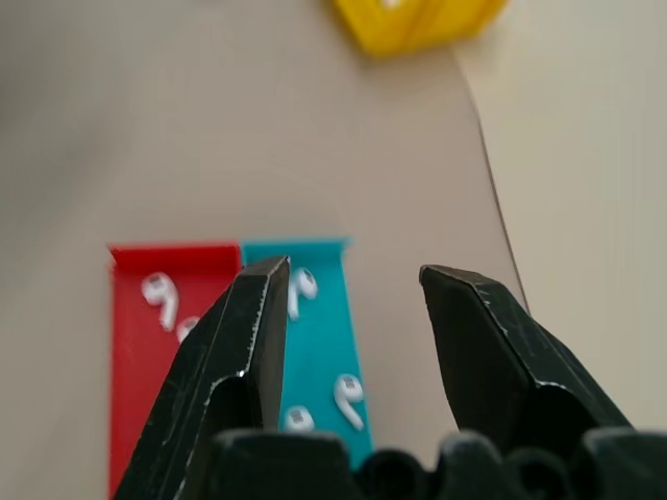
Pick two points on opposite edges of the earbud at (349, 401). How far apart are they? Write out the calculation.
Actual span ≈ 2.6 cm
Edge pixels: (349, 374), (349, 420)
Span in the image = 420 − 374 = 46 px
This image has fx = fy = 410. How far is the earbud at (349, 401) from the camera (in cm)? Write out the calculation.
Distance from the camera = focal length × actual span ÷ span in the image = 410 × 2.6 ÷ 46 = 23.2 cm
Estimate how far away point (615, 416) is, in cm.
5.8
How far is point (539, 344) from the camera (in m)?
0.06
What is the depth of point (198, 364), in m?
0.06
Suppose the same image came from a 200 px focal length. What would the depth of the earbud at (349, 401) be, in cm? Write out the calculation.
Distance from the camera = focal length × actual span ÷ span in the image = 200 × 2.6 ÷ 46 = 11.3 cm
